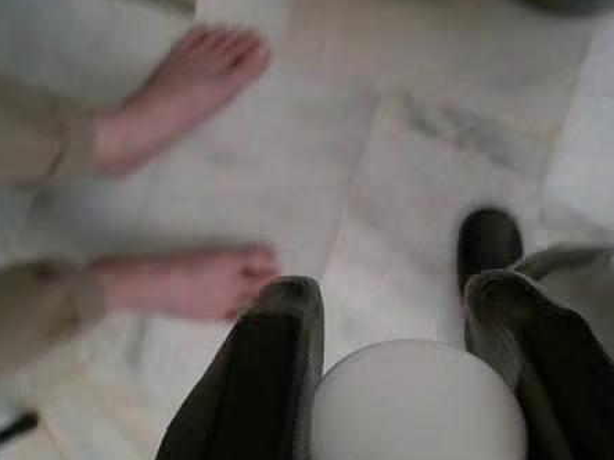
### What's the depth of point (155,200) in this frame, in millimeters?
~695 millimeters

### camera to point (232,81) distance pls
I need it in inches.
~25.2 inches

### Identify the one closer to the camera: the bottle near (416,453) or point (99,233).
the bottle near (416,453)

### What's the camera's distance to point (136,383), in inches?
~28.5 inches

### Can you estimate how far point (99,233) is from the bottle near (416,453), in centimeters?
~70.6 centimeters

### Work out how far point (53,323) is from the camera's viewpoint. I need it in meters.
~0.547 meters

